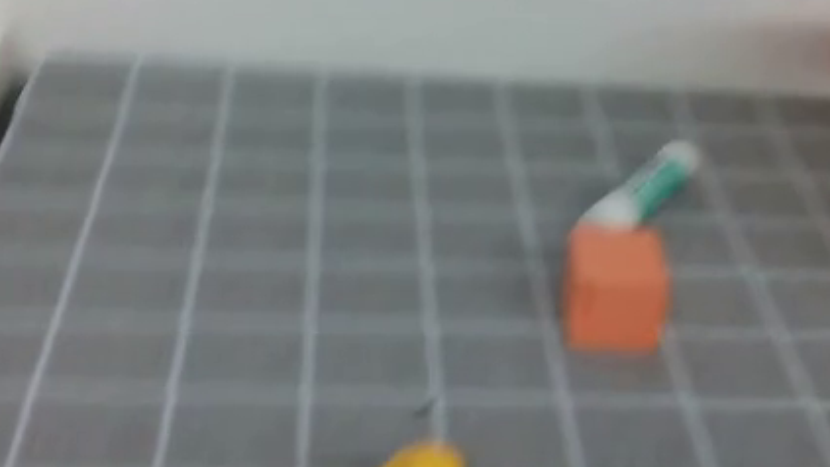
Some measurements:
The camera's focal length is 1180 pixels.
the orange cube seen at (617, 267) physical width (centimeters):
4.2
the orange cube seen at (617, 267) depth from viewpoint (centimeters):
47.9
